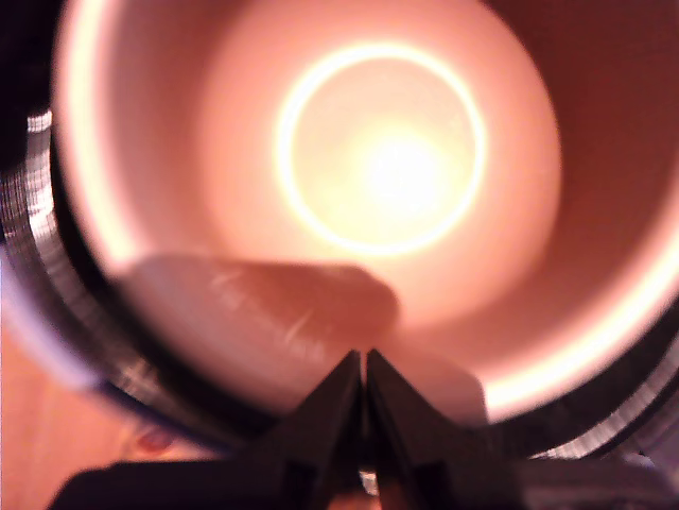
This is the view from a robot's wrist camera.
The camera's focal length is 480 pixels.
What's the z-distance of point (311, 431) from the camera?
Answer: Roughly 3.5 inches.
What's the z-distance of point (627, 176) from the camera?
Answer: Roughly 5.9 inches.
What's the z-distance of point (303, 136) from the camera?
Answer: Roughly 8.0 inches.
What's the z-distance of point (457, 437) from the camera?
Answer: Roughly 3.3 inches.
